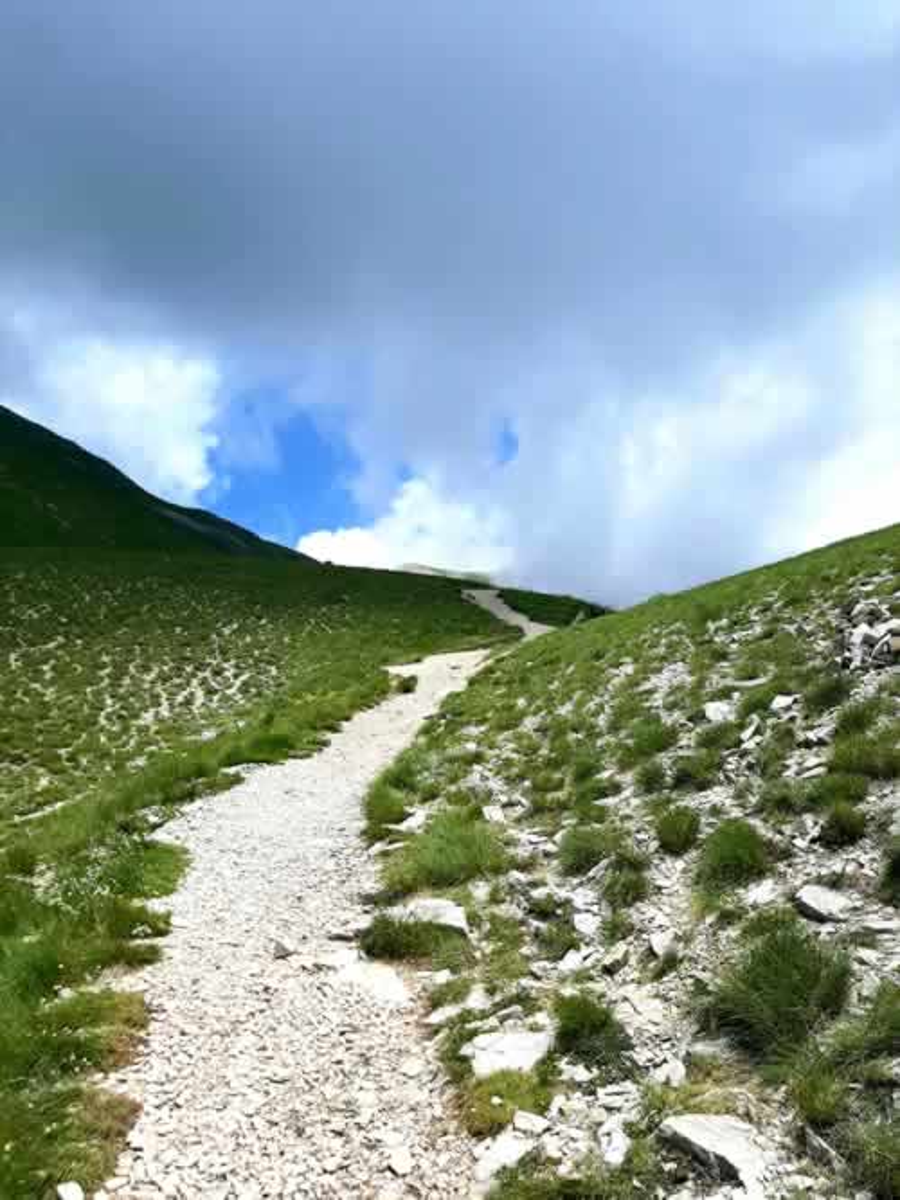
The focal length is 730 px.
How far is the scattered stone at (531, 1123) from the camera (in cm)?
655.5
